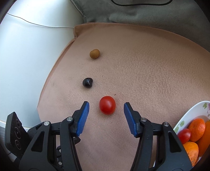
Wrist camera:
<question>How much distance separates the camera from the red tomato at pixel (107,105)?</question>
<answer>~13.3 cm.</answer>
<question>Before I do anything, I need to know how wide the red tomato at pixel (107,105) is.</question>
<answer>~3.0 cm.</answer>
